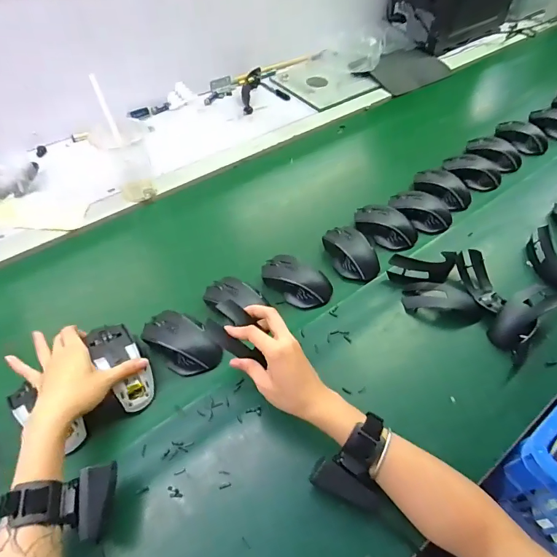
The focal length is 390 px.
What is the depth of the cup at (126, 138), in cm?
68.5
